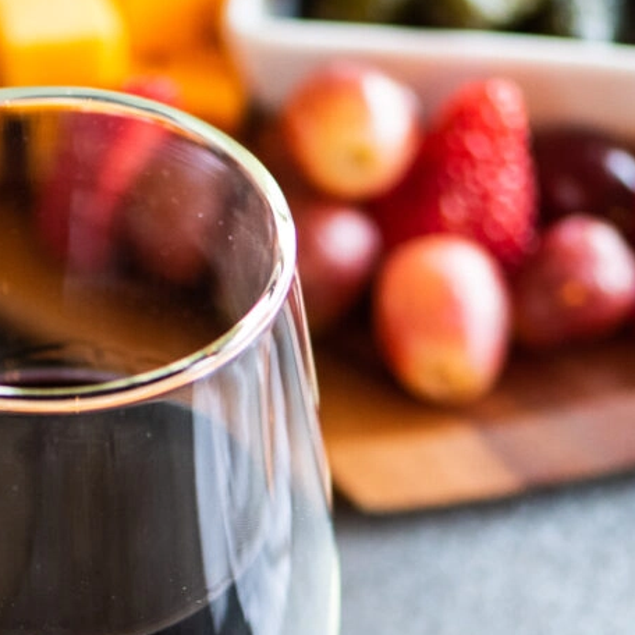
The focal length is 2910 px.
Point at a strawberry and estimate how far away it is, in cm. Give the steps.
Position in the image: (469, 177)
Edge pixels: (442, 233), (514, 82)
Apparent size = √((514 - 442)² + (233 - 82)²) = 167 px
Physical size ≈ 3.1 cm
Distance from the camera = focal length × physical size / apparent size = 2910 × 3.1 / 167 = 54.0 cm
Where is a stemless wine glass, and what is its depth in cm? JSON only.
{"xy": [45, 499], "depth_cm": 38.5}
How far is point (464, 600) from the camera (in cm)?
49.2
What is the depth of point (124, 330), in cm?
42.8
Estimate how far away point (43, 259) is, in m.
0.421
